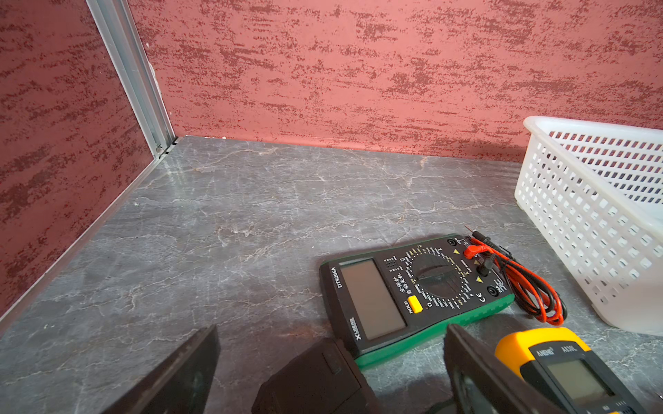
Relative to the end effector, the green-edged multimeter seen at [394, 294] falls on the right.
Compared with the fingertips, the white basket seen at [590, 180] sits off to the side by 24.3 cm right.
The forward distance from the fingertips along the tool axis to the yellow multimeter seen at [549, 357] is 4.0 cm.
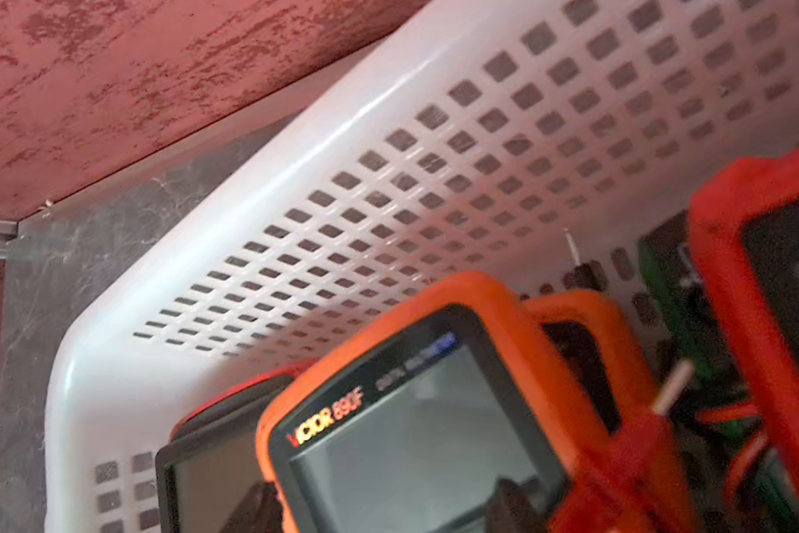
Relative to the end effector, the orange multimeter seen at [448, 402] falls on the right.
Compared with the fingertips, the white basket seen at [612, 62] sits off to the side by 5.8 cm right.
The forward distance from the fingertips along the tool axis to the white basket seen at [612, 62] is 6.9 cm.
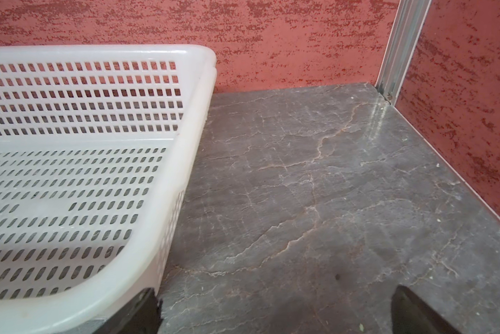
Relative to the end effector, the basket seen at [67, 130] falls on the left.
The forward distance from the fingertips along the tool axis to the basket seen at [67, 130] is 22.2 cm.
